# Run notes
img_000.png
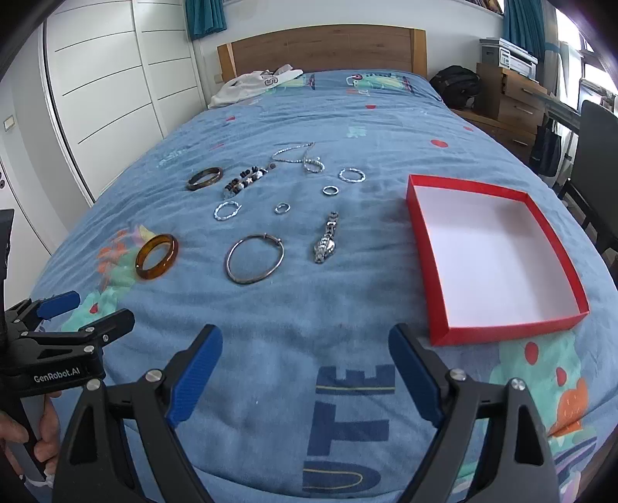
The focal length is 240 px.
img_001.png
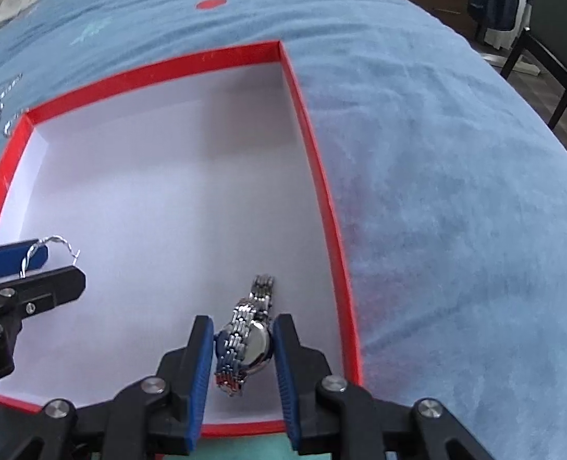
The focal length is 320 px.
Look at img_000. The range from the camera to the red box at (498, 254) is 21.6cm.
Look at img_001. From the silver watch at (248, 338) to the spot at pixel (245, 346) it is 0.3cm.
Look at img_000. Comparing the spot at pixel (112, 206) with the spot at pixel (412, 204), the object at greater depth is the spot at pixel (112, 206).
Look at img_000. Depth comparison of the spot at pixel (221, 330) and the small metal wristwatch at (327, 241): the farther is the small metal wristwatch at (327, 241).
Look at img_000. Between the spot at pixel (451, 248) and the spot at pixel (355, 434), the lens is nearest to the spot at pixel (355, 434).
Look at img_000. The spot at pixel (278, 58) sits 128.2cm from the camera.
